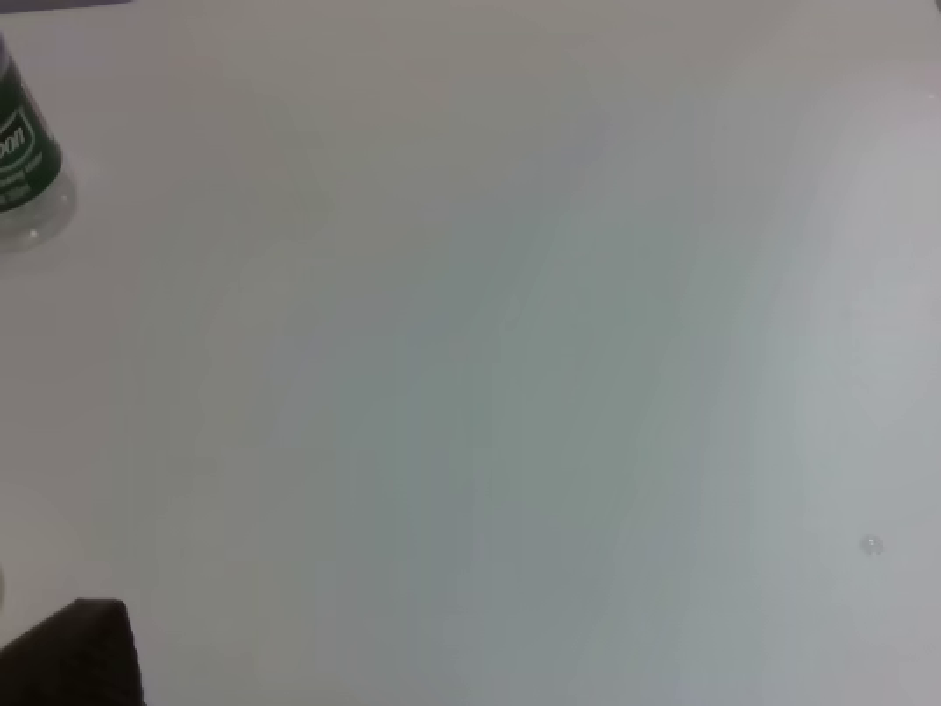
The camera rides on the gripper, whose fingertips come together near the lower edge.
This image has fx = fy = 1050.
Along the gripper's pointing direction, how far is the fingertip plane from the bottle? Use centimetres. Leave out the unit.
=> 35.8
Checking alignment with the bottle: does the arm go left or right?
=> left
